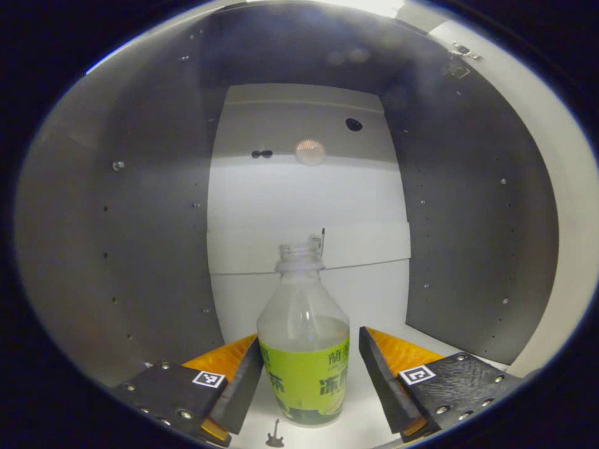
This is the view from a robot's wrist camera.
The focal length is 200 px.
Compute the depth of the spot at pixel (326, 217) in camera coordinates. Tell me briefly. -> 35.0 centimeters.
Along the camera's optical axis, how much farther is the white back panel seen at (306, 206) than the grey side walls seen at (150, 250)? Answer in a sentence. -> The white back panel seen at (306, 206) is farther by 20.0 centimeters.
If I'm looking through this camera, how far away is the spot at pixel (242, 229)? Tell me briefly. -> Around 32.7 centimeters.
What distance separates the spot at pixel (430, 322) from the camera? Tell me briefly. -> Somewhere near 26.5 centimeters.
